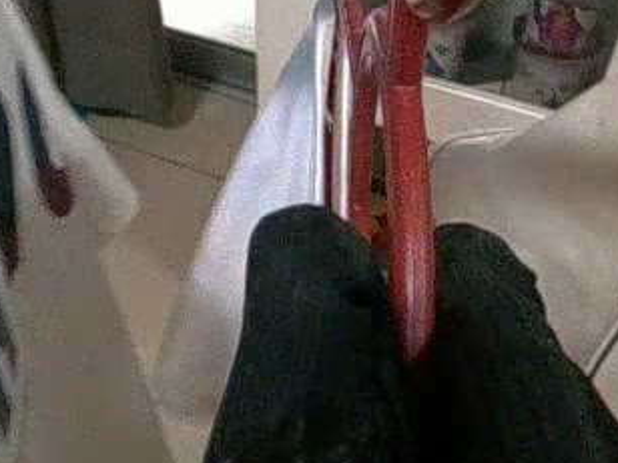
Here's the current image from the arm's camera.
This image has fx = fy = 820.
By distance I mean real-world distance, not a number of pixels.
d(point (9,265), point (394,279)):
31.0 cm
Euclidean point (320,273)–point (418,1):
2.7 cm
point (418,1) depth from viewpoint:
6.9 cm
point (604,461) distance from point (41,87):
39.0 cm
